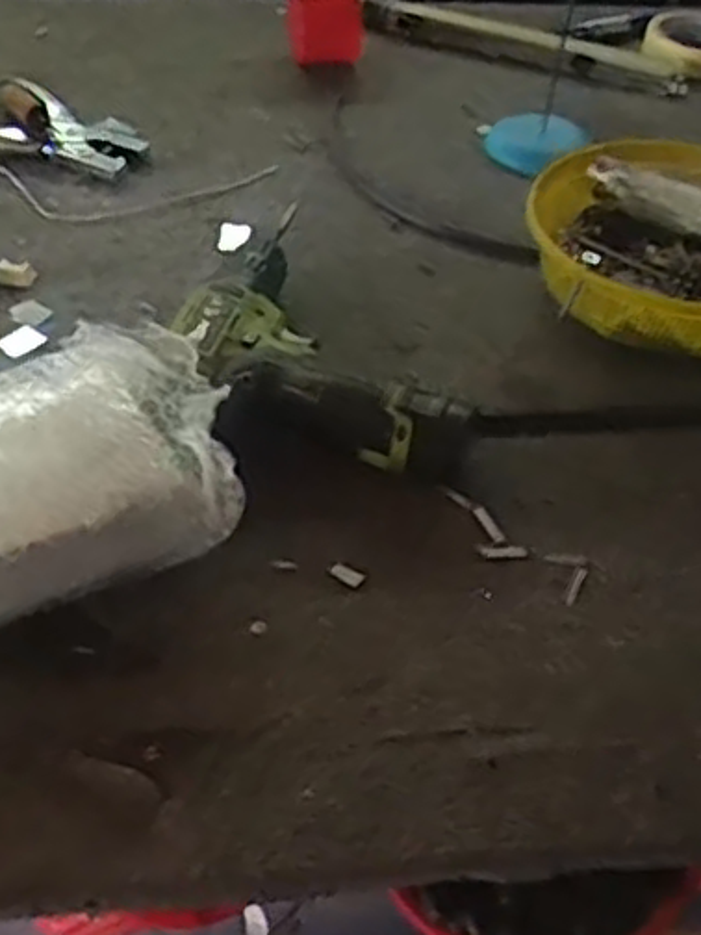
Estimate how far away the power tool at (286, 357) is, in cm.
67.5
